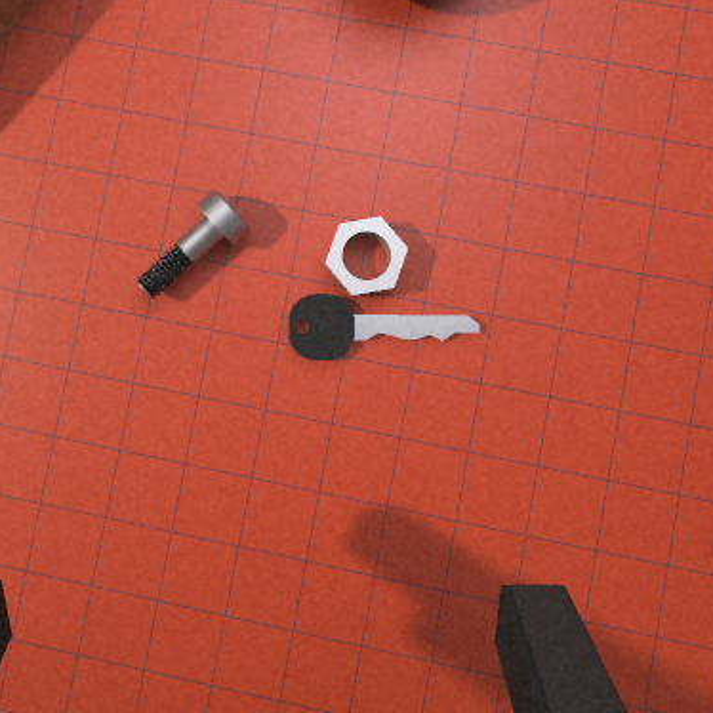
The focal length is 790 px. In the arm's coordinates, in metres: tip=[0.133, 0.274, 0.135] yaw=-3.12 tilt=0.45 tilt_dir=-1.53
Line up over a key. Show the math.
Key: pixel (347, 326)
Spot straight below the gripper: (273, 496)
Error right in the picture: about 0.020 m
Error up in the picture: about 0.046 m
Picture right, in the arm's axes = (cos(yaw), sin(yaw)) = (cos(-3.12), sin(-3.12)) = (-1.000, -0.022)
Picture up, in the arm's axes = (-sin(yaw), cos(yaw)) = (0.022, -1.000)
Move = error right * picture right + error up * picture up = 0.020 * (-1.000, -0.022) + 0.046 * (0.022, -1.000) = (-0.019, -0.046) m
New position = tip + move = (0.133, 0.274) + (-0.019, -0.046) = (0.114, 0.228) m
Distance to move = sqrt((-0.019)^2 + (-0.046)^2) = 0.050 m
Lined up already (within 0.02 m)? 0.050 >= 0.02, so no
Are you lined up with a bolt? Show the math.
Bolt: pixel (195, 243)
Spot straight below the gripper: (273, 496)
Error right in the picture: about -0.020 m
Error up in the picture: about 0.068 m
Picture right, in the arm's axes = (cos(yaw), sin(yaw)) = (cos(-3.12), sin(-3.12)) = (-1.000, -0.022)
Picture up, in the arm's axes = (-sin(yaw), cos(yaw)) = (0.022, -1.000)
Move = error right * picture right + error up * picture up = -0.020 * (-1.000, -0.022) + 0.068 * (0.022, -1.000) = (0.021, -0.068) m
New position = tip + move = (0.133, 0.274) + (0.021, -0.068) = (0.154, 0.206) m
Distance to move = sqrt(0.021^2 + (-0.068)^2) = 0.071 m
Lined up (within 0.02 m)? 0.071 >= 0.02, so no
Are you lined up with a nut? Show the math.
Nut: pixel (378, 233)
Spot straight below the gripper: (273, 496)
Error right in the picture: about 0.029 m
Error up in the picture: about 0.070 m
Picture right, in the arm's axes = (cos(yaw), sin(yaw)) = (cos(-3.12), sin(-3.12)) = (-1.000, -0.022)
Picture up, in the arm's axes = (-sin(yaw), cos(yaw)) = (0.022, -1.000)
Move = error right * picture right + error up * picture up = 0.029 * (-1.000, -0.022) + 0.070 * (0.022, -1.000) = (-0.027, -0.071) m
New position = tip + move = (0.133, 0.274) + (-0.027, -0.071) = (0.106, 0.203) m
Distance to move = sqrt((-0.027)^2 + (-0.071)^2) = 0.076 m
Lined up (within 0.02 m)? 0.076 >= 0.02, so no
